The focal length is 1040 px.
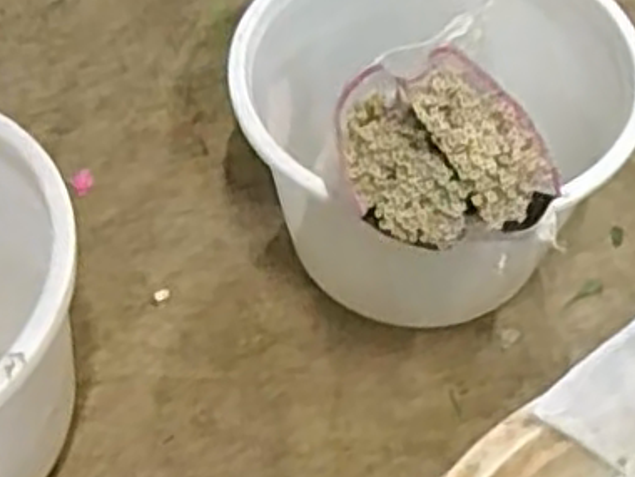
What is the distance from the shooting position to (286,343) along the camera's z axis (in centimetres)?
167.5

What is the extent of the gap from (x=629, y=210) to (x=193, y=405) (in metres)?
0.81

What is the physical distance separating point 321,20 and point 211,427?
0.65m

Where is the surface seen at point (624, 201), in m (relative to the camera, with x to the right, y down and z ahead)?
(0.525, -0.062, 1.822)

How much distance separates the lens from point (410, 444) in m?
1.55

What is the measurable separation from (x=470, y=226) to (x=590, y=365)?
0.33 metres

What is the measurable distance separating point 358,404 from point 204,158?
56.3cm

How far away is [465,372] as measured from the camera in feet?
5.32

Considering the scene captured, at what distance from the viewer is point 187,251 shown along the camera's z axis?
1.77 metres

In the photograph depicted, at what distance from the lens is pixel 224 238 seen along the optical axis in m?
1.81

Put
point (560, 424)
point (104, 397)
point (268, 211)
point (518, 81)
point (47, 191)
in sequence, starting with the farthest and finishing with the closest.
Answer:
point (268, 211) > point (104, 397) > point (518, 81) > point (47, 191) > point (560, 424)

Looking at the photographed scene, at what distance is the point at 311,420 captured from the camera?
157.7cm

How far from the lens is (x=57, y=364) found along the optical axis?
142.1 cm

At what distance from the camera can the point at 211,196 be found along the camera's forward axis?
72.92 inches

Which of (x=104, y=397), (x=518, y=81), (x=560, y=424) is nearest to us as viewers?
(x=560, y=424)

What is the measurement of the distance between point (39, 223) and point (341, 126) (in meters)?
0.62

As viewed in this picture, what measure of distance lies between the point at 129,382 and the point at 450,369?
0.50 m

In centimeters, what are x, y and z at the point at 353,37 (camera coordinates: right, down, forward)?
(5.5, -31.2, 164.7)

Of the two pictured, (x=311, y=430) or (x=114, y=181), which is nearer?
(x=311, y=430)

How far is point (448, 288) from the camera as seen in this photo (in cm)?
160.1

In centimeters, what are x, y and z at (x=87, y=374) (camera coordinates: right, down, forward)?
(-36.5, 21.5, 163.0)

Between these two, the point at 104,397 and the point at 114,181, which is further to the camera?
the point at 114,181

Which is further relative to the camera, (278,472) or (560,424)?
(278,472)
